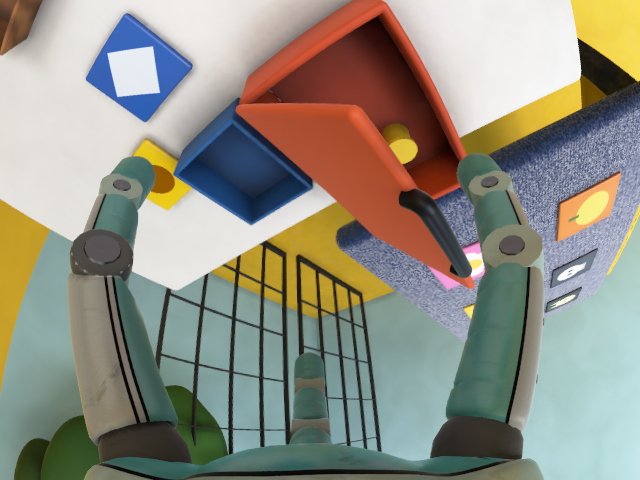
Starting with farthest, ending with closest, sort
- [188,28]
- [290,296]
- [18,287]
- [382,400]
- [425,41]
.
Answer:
[290,296], [382,400], [18,287], [425,41], [188,28]

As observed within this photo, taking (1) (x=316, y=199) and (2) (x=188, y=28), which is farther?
(1) (x=316, y=199)

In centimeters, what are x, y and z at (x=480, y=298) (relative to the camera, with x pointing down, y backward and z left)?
(1.4, -6.5, -3.9)

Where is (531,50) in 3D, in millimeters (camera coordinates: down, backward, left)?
(-203, -223, -226)

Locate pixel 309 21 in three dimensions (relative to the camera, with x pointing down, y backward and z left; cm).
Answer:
(-19.0, -21.6, 0.9)

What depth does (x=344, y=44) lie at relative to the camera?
9.15 inches

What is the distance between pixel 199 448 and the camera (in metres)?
0.86

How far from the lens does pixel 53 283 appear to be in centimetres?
106.1

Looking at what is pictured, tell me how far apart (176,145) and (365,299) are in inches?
92.08

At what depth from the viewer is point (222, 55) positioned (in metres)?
0.23

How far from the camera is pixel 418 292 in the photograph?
681mm

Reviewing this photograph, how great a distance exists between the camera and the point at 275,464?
0.99 inches

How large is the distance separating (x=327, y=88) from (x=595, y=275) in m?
1.14

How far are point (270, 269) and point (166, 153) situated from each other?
171.8 cm

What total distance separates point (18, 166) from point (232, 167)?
351mm

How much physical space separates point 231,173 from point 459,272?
276 millimetres

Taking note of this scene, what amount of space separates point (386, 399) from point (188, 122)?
7.431 feet

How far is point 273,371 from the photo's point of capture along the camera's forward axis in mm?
2073

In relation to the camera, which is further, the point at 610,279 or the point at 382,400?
the point at 382,400

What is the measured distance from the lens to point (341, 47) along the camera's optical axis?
23.5 centimetres

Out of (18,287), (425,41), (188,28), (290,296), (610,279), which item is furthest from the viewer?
(290,296)

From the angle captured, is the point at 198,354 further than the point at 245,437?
No

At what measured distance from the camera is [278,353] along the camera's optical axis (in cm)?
220.0
